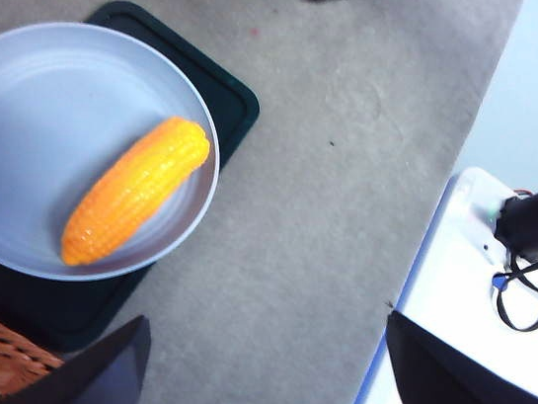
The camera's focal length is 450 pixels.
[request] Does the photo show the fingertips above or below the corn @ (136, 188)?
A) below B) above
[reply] A
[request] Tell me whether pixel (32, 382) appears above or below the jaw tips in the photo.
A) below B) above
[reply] A
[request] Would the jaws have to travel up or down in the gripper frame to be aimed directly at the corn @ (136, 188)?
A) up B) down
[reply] B
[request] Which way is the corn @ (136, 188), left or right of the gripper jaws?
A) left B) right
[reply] A
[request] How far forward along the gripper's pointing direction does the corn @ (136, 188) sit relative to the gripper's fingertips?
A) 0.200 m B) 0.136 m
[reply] A
